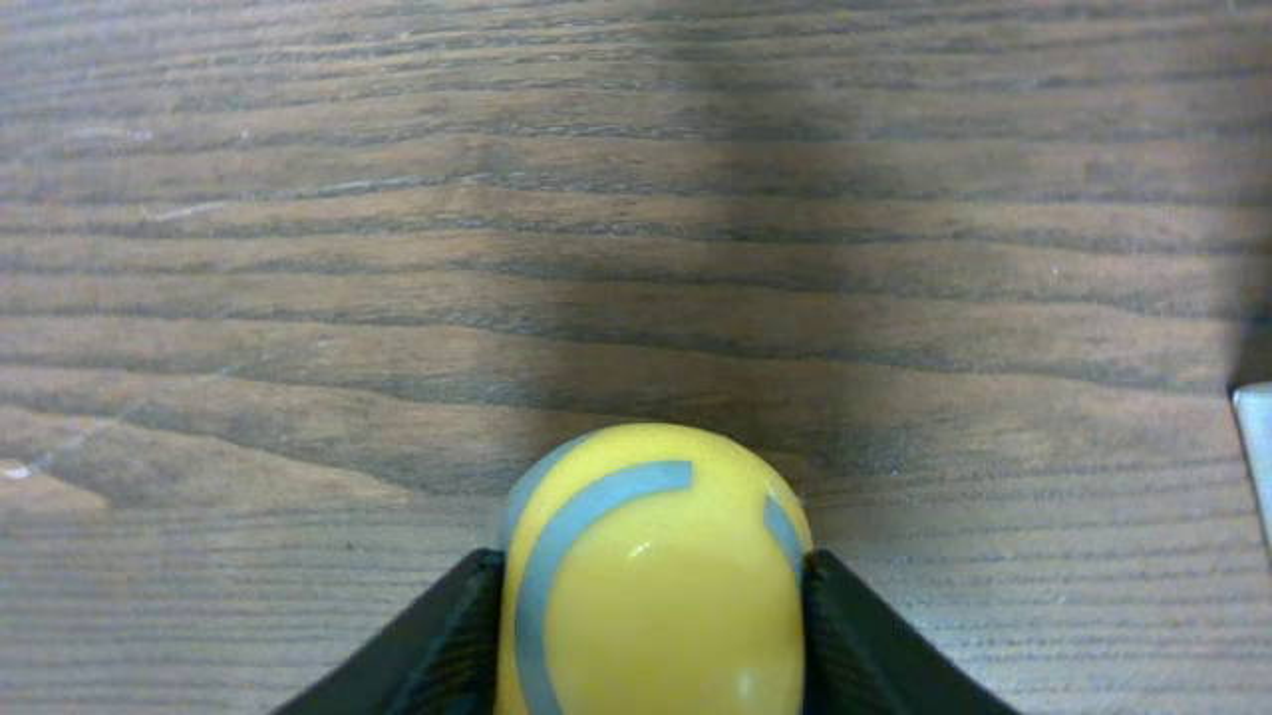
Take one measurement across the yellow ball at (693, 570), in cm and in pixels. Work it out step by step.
Real size: about 3.9 cm
Edge pixels: (507, 570), (799, 570)
Size in pixels = 799 - 507 = 292 px
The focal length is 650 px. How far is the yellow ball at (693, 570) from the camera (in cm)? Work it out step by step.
Depth = focal length * real size / size in pixels = 650 * 3.9 / 292 = 8.7 cm
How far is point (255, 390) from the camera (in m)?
0.151
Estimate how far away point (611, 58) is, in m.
0.148
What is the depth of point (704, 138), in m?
0.144
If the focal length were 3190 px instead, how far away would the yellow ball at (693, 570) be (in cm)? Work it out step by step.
Depth = focal length * real size / size in pixels = 3190 * 3.9 / 292 = 42.6 cm
